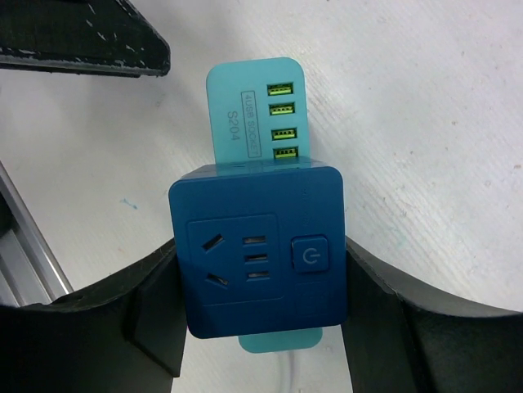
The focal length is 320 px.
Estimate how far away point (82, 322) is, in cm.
5.7
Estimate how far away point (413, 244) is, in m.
0.203
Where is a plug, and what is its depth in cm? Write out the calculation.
Location: (258, 225)
Endpoints: (177, 254), (344, 239)
Span in pixels = √((344 − 177)² + (254 − 239)²) = 168 px
Actual span ≈ 5.8 cm
Depth = focal length × actual span ÷ span in pixels = 320 × 5.8 ÷ 168 = 11.0 cm
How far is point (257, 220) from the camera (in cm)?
10.9
